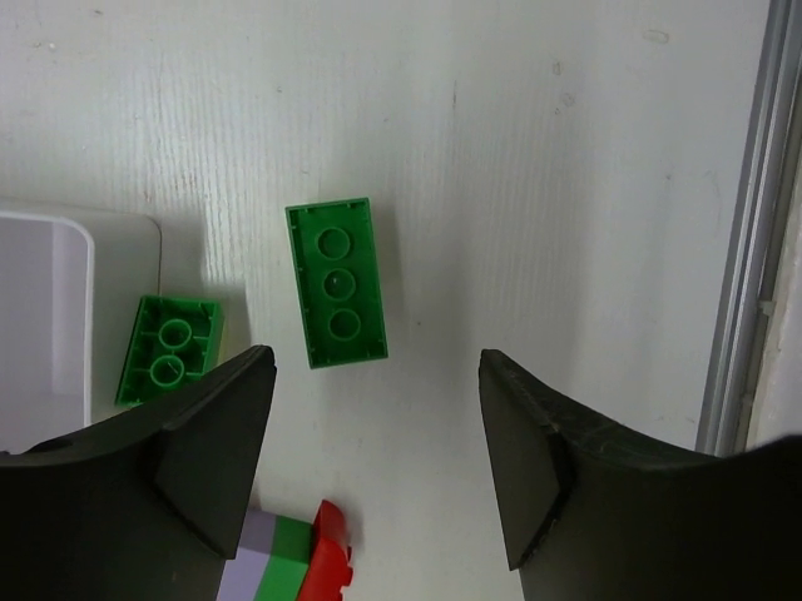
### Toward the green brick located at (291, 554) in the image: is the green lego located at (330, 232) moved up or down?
down

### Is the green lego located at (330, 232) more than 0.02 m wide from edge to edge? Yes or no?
yes

